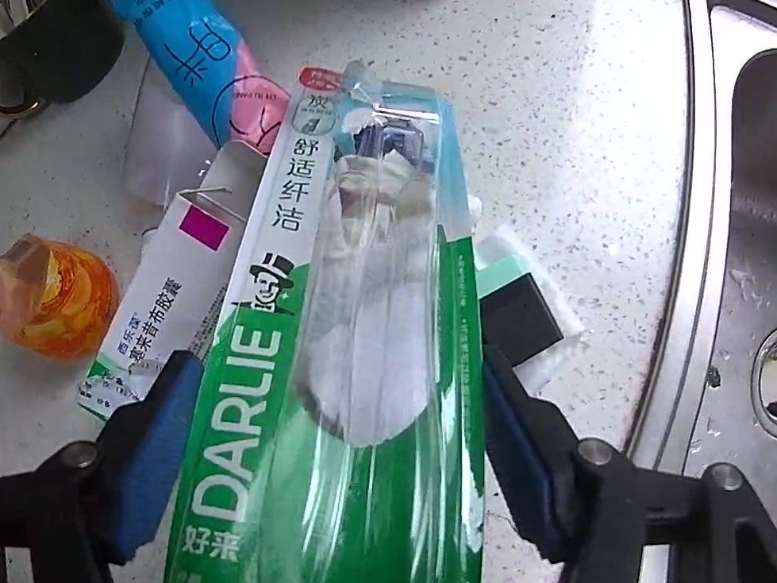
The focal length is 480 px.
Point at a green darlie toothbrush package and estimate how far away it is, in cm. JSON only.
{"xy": [326, 529], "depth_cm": 8.3}
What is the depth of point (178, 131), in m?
0.282
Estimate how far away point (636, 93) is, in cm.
22.2
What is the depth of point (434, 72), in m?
0.260
